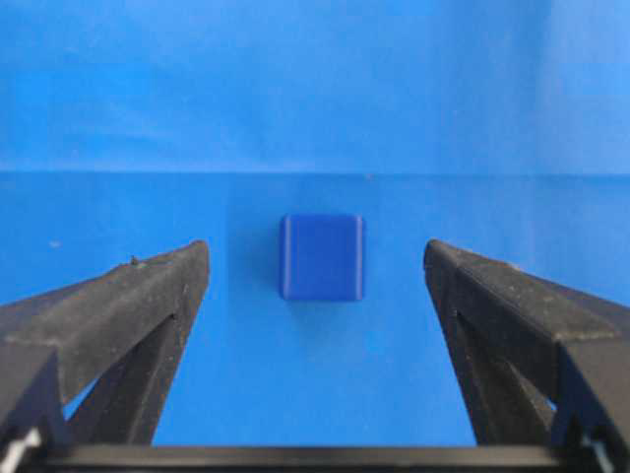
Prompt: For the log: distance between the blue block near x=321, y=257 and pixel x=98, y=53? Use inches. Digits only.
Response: 6.6

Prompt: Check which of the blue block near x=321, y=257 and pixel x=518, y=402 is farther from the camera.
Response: blue block near x=321, y=257

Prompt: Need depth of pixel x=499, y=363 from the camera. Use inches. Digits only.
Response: 5.2

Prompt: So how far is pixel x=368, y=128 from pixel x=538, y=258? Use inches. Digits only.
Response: 4.6

